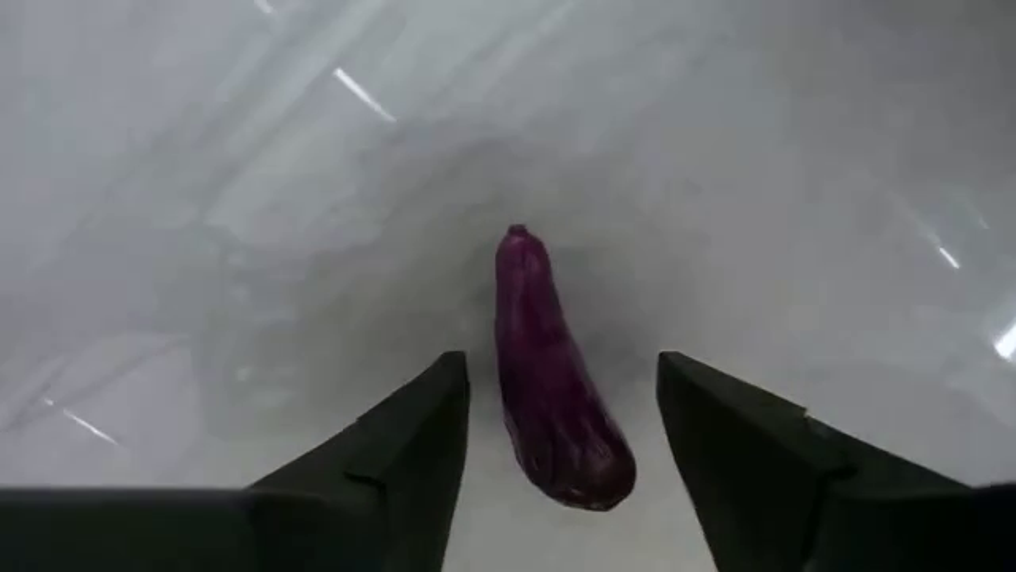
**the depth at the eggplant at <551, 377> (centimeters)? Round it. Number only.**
9

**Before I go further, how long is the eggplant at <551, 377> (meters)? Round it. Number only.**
0.05

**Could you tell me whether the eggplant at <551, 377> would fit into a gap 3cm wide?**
yes

